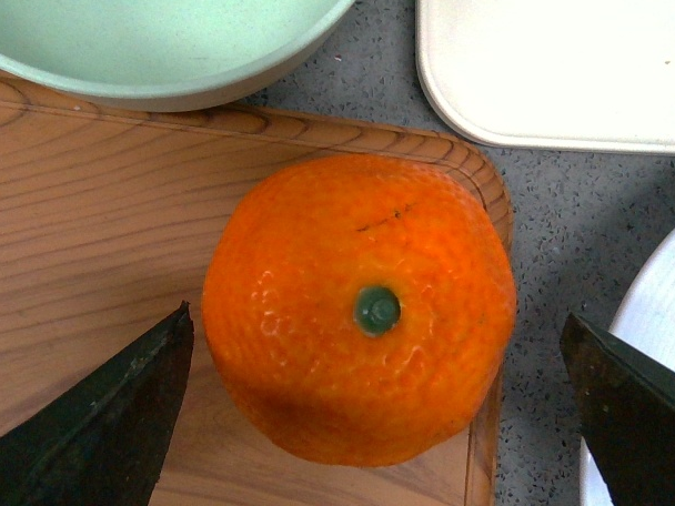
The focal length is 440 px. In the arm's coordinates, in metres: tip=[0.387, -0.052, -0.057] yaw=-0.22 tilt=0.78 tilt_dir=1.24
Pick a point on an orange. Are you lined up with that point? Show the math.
Orange: pixel (355, 307)
Spot straight below the gripper: (377, 327)
Error right in the picture ≈ -0.010 m
Error up in the picture ≈ 0.002 m
Picture right, in the arm's axes = (cos(yaw), sin(yaw)) = (cos(-0.22), sin(-0.22)) = (0.976, -0.218)
Picture up, in the arm's axes = (-sin(yaw), cos(yaw)) = (0.218, 0.976)
Move = error right × picture right + error up × picture up = -0.010 × (0.976, -0.218) + 0.002 × (0.218, 0.976) = (-0.009, 0.004) m
Target = tip + move = (0.387, -0.052) + (-0.009, 0.004) = (0.378, -0.048) m
Distance to move = √((-0.009)² + 0.004²) = 0.010 m
Lined up (within 0.02 m)? 0.010 < 0.02, so yes
